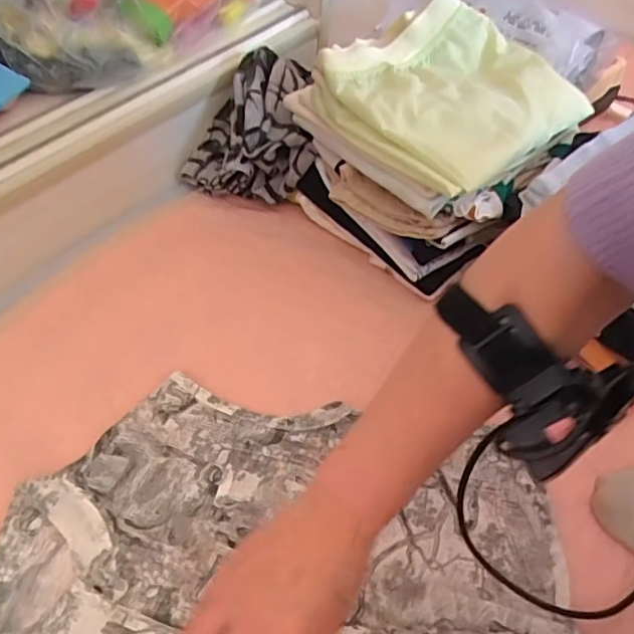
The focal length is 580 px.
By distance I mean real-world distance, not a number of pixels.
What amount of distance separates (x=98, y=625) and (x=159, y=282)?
302 millimetres

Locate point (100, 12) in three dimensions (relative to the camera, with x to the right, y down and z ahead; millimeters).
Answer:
(-206, -290, 549)

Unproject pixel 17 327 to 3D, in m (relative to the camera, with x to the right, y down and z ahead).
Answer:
(-0.266, 0.009, 0.511)

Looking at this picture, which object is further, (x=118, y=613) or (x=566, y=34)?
(x=566, y=34)

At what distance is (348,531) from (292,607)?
0.052 meters

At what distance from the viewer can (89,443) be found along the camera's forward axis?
48.5 centimetres

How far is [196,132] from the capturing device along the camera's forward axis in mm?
630

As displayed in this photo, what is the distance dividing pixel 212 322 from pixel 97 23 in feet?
1.006

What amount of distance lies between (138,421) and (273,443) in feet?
0.373

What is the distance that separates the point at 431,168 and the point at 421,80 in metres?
0.126

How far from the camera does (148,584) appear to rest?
41.1 centimetres

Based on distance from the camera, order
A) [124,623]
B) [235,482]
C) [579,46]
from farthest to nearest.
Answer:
1. [579,46]
2. [235,482]
3. [124,623]

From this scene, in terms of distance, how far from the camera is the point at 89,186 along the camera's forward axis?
0.533m

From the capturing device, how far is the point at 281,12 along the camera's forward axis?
2.301 ft

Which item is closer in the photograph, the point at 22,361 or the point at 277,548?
the point at 277,548

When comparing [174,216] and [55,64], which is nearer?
[55,64]

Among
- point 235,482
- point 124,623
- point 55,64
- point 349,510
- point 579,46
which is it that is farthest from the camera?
point 579,46

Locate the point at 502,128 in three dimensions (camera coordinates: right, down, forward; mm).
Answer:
(161, -163, 505)

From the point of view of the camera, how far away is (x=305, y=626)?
32.9 centimetres

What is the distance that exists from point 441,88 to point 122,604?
0.499m

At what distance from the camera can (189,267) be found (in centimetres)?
59.0

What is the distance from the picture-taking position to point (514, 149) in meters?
0.502

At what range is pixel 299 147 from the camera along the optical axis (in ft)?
1.946
